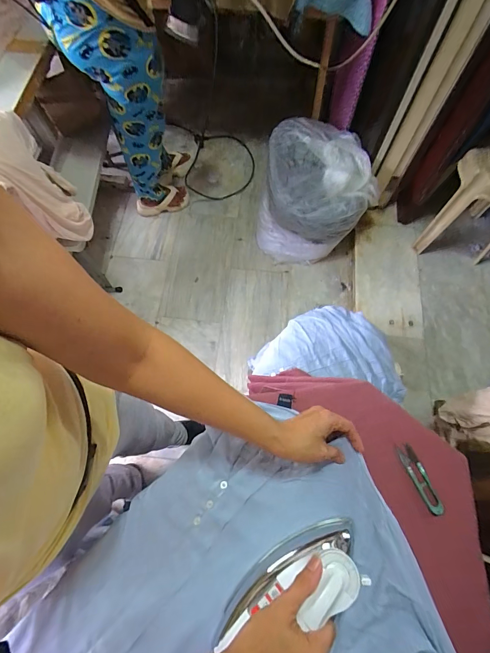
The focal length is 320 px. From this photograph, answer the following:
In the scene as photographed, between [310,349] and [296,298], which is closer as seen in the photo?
[310,349]

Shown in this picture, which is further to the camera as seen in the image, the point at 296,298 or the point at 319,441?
the point at 296,298

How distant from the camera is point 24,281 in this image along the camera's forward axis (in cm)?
21.7

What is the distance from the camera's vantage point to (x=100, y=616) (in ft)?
1.429

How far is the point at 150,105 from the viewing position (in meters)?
1.155

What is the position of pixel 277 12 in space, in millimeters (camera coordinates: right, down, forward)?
(125, -1214, 1243)

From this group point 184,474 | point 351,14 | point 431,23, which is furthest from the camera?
point 351,14

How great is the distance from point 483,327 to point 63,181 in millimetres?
1735

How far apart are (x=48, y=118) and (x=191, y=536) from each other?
170.7 centimetres

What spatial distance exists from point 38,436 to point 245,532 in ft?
1.120

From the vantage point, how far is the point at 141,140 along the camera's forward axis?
1.277 meters

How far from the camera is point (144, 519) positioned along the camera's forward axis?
1.598ft

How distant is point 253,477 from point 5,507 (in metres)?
0.327

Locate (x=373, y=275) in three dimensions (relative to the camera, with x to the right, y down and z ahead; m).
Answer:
(0.633, -0.253, 1.586)

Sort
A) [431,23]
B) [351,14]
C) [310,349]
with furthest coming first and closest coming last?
[351,14] > [431,23] > [310,349]

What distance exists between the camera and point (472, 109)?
1.212 meters

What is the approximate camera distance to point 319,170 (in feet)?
4.728

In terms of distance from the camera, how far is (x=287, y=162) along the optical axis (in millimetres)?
1326

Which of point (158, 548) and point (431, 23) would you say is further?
point (431, 23)

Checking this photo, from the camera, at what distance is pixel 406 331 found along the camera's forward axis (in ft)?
4.648

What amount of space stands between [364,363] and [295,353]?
180 millimetres

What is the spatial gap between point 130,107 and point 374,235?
3.951 ft

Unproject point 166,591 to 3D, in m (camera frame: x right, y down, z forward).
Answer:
(-0.106, 0.358, 0.443)
